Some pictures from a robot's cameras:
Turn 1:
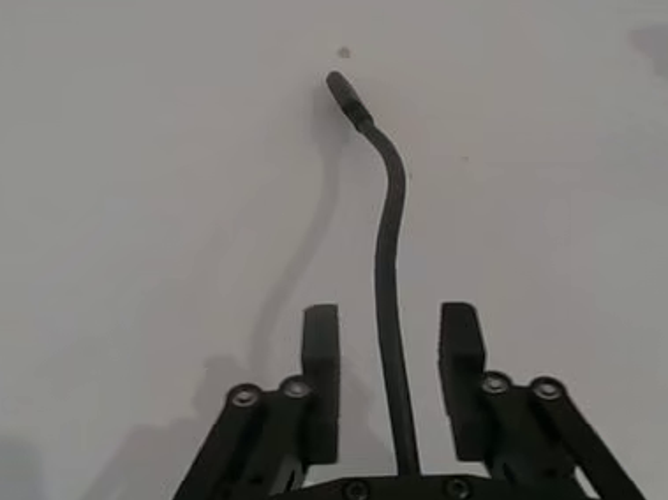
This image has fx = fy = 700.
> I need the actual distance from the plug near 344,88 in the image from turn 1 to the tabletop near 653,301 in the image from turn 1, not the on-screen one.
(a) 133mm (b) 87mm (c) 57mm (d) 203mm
a
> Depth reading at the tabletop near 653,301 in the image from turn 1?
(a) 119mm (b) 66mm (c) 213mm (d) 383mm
c
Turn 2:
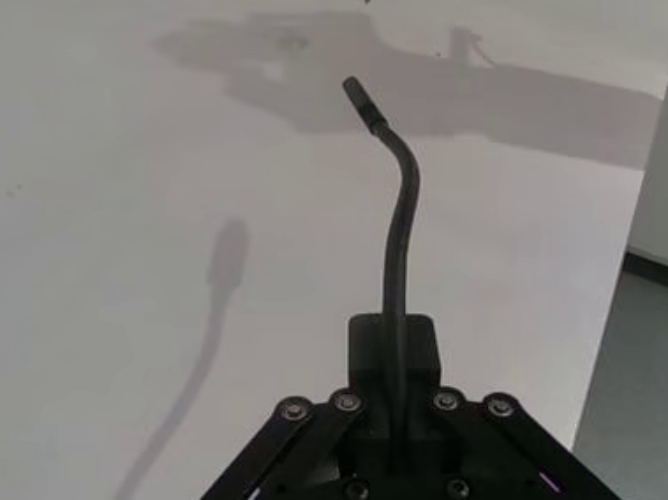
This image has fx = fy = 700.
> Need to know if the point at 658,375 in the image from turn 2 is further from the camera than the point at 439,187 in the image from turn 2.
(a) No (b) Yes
b
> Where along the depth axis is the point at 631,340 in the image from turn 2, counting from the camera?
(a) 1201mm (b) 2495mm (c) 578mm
a
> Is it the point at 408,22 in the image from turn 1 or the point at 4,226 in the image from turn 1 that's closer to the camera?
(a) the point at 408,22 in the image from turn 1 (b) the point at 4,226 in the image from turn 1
b
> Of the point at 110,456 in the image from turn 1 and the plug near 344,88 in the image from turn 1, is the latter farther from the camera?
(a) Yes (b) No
a
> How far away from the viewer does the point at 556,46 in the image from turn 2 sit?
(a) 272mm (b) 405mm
b
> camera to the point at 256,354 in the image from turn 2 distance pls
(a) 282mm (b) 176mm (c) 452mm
a
